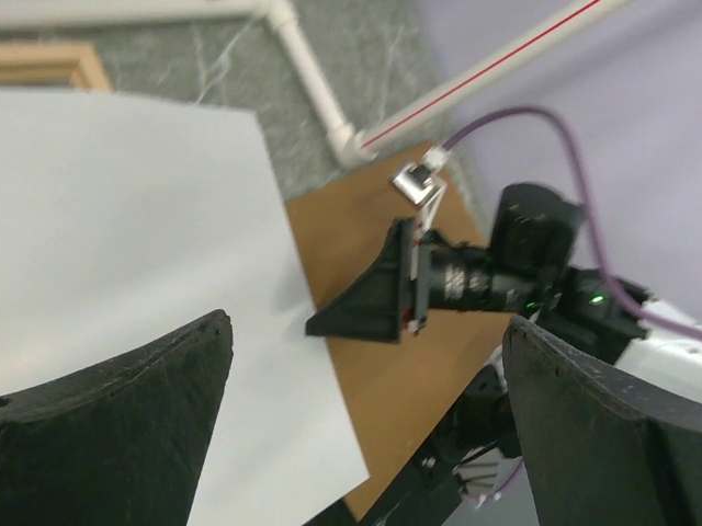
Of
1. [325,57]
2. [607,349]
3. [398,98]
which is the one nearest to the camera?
[607,349]

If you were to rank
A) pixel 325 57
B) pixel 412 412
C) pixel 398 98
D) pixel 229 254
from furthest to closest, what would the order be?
1. pixel 398 98
2. pixel 325 57
3. pixel 412 412
4. pixel 229 254

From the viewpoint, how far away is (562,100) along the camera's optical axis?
66.9 centimetres

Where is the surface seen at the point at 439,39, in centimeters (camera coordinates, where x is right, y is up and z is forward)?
(14.8, 37.2, 78.0)

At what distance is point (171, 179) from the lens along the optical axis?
435 mm

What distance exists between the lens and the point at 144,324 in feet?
1.29

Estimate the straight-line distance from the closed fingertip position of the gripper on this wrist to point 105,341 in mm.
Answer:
297

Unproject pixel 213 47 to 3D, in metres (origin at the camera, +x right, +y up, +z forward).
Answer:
(-0.139, 0.220, 0.493)

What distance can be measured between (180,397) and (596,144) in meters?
0.70

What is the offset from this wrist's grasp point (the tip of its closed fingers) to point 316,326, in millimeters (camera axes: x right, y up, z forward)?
(-33, -33, 244)

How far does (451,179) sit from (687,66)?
1.077 ft

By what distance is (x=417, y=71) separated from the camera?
0.71 m

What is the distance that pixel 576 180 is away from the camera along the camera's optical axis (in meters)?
0.69

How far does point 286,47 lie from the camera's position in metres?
0.54

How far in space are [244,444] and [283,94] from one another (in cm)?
36.7

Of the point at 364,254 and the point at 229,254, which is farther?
the point at 364,254

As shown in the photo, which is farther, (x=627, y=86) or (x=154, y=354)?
(x=627, y=86)

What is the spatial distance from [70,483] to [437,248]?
0.36 m

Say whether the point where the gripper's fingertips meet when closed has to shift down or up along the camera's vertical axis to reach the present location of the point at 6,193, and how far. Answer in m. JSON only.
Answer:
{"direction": "up", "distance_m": 0.068}

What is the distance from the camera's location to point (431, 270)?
40.5cm

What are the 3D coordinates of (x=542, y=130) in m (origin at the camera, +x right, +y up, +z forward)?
(0.293, 0.202, 0.703)

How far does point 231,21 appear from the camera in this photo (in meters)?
0.52

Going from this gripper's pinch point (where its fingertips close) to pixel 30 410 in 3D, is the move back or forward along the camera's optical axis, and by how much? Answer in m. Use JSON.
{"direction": "back", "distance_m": 0.074}

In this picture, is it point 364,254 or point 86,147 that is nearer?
point 86,147

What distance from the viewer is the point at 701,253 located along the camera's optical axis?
60.0cm

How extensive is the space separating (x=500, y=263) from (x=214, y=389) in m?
0.31

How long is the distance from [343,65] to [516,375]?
56.4cm
